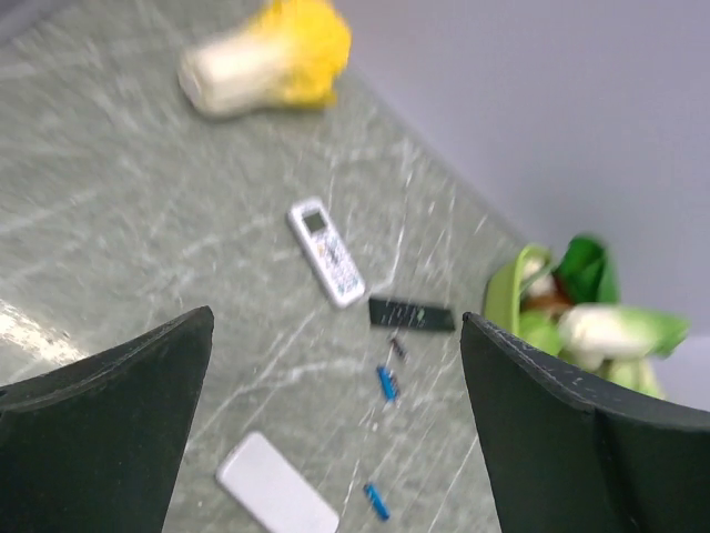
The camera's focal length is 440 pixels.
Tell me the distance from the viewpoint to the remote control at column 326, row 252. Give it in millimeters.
I'd estimate 517 mm.
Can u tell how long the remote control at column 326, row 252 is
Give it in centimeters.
close to 13.3 cm
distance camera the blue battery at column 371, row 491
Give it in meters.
Its depth is about 0.479 m.
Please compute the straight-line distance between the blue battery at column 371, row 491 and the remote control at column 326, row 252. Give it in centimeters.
They're about 27.3 cm apart.
